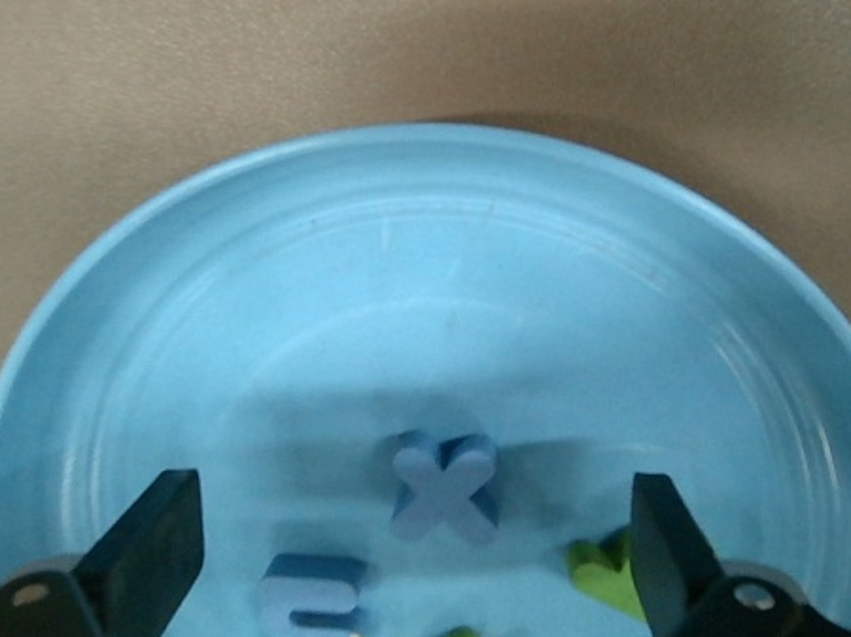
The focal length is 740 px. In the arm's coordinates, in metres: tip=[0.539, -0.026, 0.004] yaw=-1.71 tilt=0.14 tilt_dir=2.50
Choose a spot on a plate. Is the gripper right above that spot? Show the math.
Plate: pixel (475, 248)
Going straight down, the gripper lands at: (415, 513)
Gap right in the image ≈ 0.014 m
Gap up in the image ≈ 0.060 m
Image right, in the arm's axes = (cos(yaw), sin(yaw)) = (cos(-1.71), sin(-1.71)) = (-0.139, -0.990)
Image up, in the arm's axes = (-sin(yaw), cos(yaw)) = (0.990, -0.139)
Move = gap right × image right + gap up × image up = 0.014 × (-0.139, -0.990) + 0.060 × (0.990, -0.139) = (0.057, -0.022) m
New position = tip + move = (0.539, -0.026) + (0.057, -0.022) = (0.596, -0.048) m
Length of the move = √(0.057² + (-0.022)²) = 0.061 m
Lined up (within 0.02 m)? 0.061 ≥ 0.02, so no
